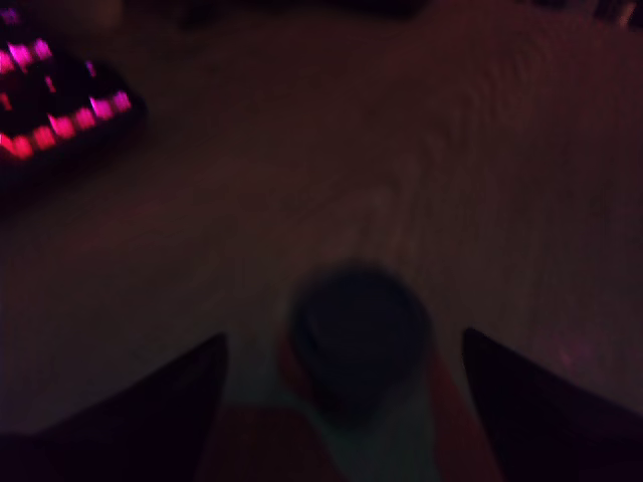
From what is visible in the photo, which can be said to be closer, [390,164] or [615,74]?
[390,164]

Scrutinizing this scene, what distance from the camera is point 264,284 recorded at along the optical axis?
0.548 ft

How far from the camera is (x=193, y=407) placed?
4.25 inches

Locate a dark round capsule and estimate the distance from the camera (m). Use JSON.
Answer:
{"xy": [361, 337], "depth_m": 0.106}

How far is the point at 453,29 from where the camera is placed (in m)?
0.37

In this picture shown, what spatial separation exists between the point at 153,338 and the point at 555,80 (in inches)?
11.91

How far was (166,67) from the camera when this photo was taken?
29.4 cm

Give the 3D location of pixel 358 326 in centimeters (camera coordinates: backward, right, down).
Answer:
(-10.7, 0.9, 2.0)

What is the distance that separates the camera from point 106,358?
14.2 cm

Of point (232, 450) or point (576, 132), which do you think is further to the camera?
point (576, 132)

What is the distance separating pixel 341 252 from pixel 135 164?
4.34 inches

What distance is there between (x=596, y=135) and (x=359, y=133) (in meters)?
0.14

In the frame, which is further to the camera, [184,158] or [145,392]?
[184,158]

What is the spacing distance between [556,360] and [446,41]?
11.07 inches

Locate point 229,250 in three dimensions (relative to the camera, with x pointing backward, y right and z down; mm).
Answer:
(-179, -35, 4)

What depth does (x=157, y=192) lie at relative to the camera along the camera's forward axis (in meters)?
0.20

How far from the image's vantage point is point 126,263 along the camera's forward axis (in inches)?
6.74

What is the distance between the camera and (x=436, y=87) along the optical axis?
0.29 m

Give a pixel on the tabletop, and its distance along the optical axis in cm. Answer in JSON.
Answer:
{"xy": [422, 180], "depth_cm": 22.0}
